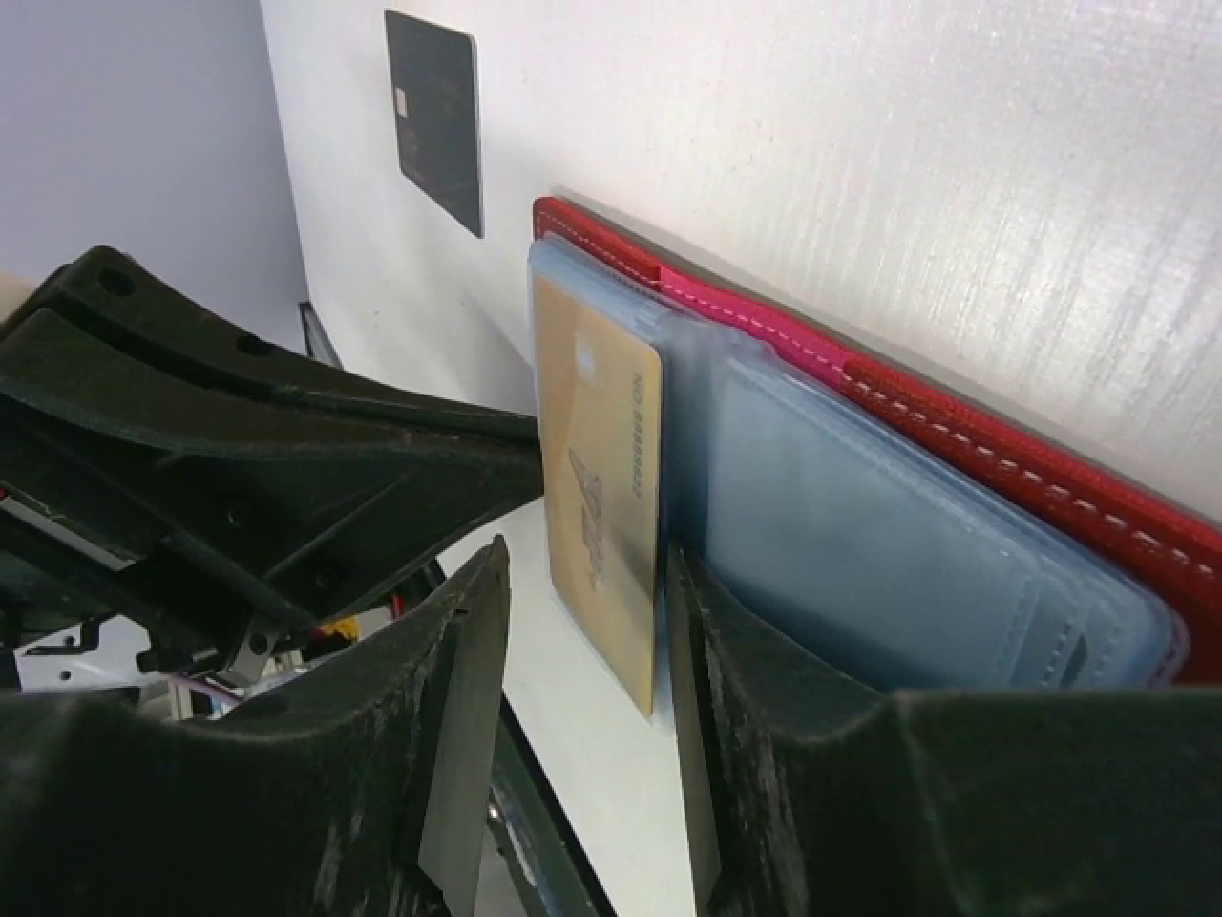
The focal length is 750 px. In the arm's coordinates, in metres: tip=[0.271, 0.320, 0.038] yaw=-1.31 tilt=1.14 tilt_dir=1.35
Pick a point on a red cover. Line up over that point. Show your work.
Red cover: pixel (1165, 545)
Going straight down, the gripper lands at: (622, 551)
Offset right in the image ≈ 0.086 m
Offset up in the image ≈ 0.043 m
Image right, in the arm's axes = (cos(yaw), sin(yaw)) = (cos(-1.31), sin(-1.31)) = (0.258, -0.966)
Image up, in the arm's axes = (-sin(yaw), cos(yaw)) = (0.966, 0.258)
Move = offset right × image right + offset up × image up = 0.086 × (0.258, -0.966) + 0.043 × (0.966, 0.258) = (0.064, -0.072) m
New position = tip + move = (0.271, 0.320) + (0.064, -0.072) = (0.335, 0.248) m
Length of the move = √(0.064² + (-0.072)²) = 0.096 m
Lined up already (within 0.02 m)? 0.096 ≥ 0.02, so no
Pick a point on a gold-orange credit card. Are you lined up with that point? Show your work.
Gold-orange credit card: pixel (600, 373)
Going straight down, the gripper lands at: (622, 551)
Offset right in the image ≈ -0.006 m
Offset up in the image ≈ 0.037 m
Image right, in the arm's axes = (cos(yaw), sin(yaw)) = (cos(-1.31), sin(-1.31)) = (0.258, -0.966)
Image up, in the arm's axes = (-sin(yaw), cos(yaw)) = (0.966, 0.258)
Move = offset right × image right + offset up × image up = -0.006 × (0.258, -0.966) + 0.037 × (0.966, 0.258) = (0.034, 0.015) m
New position = tip + move = (0.271, 0.320) + (0.034, 0.015) = (0.305, 0.335) m
Length of the move = √(0.034² + 0.015²) = 0.037 m
Lined up (within 0.02 m)? 0.037 ≥ 0.02, so no
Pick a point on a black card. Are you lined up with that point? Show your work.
Black card: pixel (430, 56)
Going straight down, the gripper lands at: (622, 551)
Offset right in the image ≈ -0.137 m
Offset up in the image ≈ 0.099 m
Image right, in the arm's axes = (cos(yaw), sin(yaw)) = (cos(-1.31), sin(-1.31)) = (0.258, -0.966)
Image up, in the arm's axes = (-sin(yaw), cos(yaw)) = (0.966, 0.258)
Move = offset right × image right + offset up × image up = -0.137 × (0.258, -0.966) + 0.099 × (0.966, 0.258) = (0.060, 0.158) m
New position = tip + move = (0.271, 0.320) + (0.060, 0.158) = (0.331, 0.478) m
Length of the move = √(0.060² + 0.158²) = 0.169 m
Lined up (within 0.02 m)? 0.169 ≥ 0.02, so no
